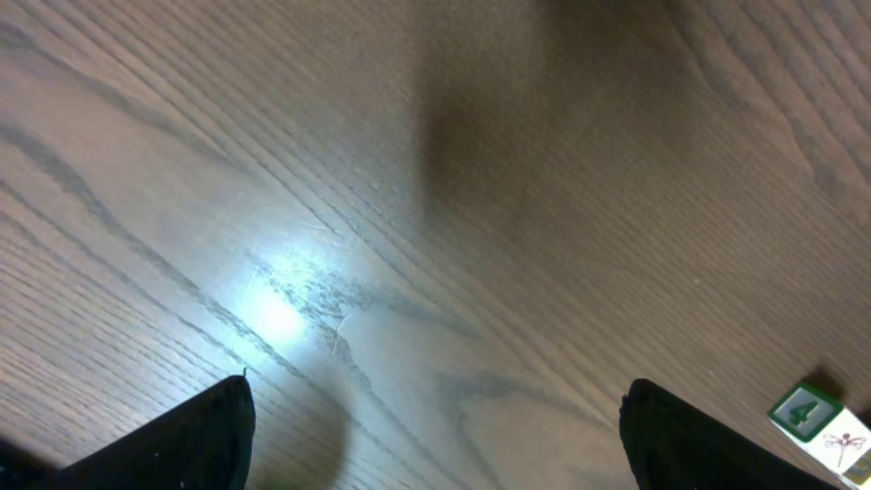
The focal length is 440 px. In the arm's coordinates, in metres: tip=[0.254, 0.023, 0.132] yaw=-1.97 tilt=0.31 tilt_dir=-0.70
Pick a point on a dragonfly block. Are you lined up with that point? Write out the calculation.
Dragonfly block: at (821, 426)
Spot straight below the gripper: (412, 266)
Offset right in the picture ~ 0.223 m
Offset up in the picture ~ -0.086 m
Picture right, in the arm's axes = (cos(yaw), sin(yaw)) = (cos(-1.97), sin(-1.97)) = (-0.389, -0.921)
Picture up, in the arm's axes = (-sin(yaw), cos(yaw)) = (0.921, -0.389)
Move = offset right * picture right + offset up * picture up = 0.223 * (-0.389, -0.921) + (-0.086) * (0.921, -0.389) = (-0.166, -0.172) m
Target = tip + move = (0.254, 0.023) + (-0.166, -0.172) = (0.088, -0.149) m
Length of the move = sqrt((-0.166)**2 + (-0.172)**2) = 0.239 m
Lined up (within 0.02 m)? 0.239 >= 0.02, so no
